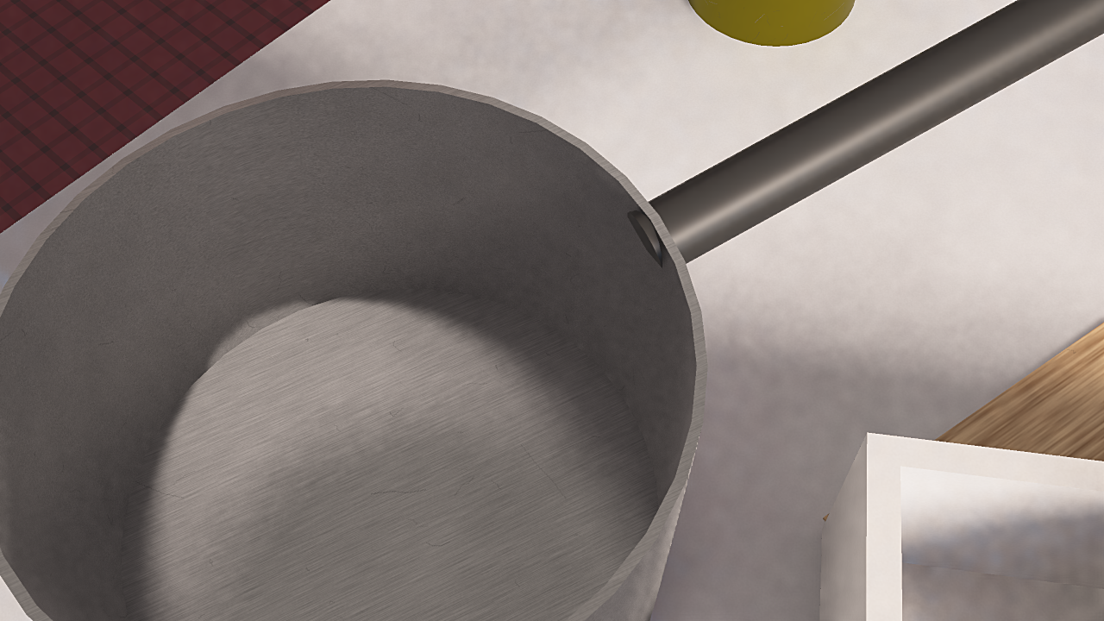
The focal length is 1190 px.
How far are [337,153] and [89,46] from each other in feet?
3.97

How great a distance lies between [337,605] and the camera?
1.309 ft

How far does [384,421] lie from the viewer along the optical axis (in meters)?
0.44

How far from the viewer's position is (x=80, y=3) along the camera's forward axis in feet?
4.95

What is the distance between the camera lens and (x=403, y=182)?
41.4 centimetres

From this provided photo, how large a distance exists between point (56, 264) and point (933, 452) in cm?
26.5

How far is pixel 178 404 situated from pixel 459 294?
0.371 feet

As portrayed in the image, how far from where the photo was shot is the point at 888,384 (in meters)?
0.45

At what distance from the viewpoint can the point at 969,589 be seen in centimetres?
39.9

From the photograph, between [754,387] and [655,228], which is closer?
[655,228]

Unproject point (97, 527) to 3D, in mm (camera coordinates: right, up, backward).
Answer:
(-150, -72, -392)

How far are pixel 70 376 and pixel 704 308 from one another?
23.1 centimetres

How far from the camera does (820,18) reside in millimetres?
531

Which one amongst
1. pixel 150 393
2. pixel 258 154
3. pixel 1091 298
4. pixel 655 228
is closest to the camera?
pixel 655 228

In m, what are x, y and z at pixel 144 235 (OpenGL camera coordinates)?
(-0.131, 0.024, -0.382)

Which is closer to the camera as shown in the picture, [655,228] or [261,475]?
[655,228]

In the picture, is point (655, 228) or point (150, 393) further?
point (150, 393)

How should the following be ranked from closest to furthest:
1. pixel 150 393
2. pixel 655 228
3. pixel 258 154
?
pixel 655 228 < pixel 258 154 < pixel 150 393

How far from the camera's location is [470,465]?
426 mm

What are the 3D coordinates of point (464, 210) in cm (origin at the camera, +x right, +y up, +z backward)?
(-3.1, 3.6, -42.1)

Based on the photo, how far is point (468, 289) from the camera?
46.2cm

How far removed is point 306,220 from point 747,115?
0.20 m

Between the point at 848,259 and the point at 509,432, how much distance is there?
0.16 m
